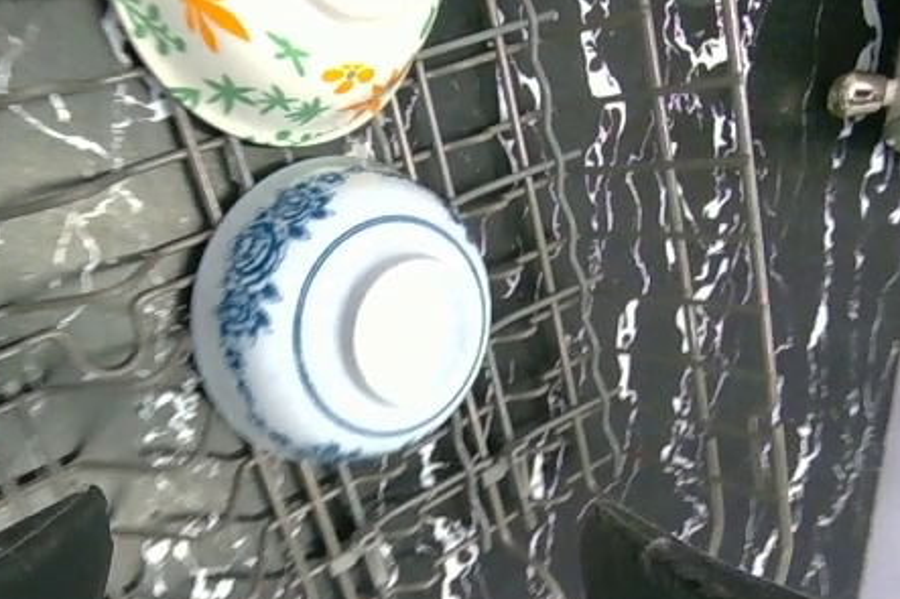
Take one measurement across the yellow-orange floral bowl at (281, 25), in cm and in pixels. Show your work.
True size ≈ 9.5 cm
Opposite edges: (126, 30), (427, 30)
Size in pixels = 427 − 126 = 301 px
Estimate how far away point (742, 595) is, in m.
0.094
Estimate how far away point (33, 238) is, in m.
0.258
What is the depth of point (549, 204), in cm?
36.6
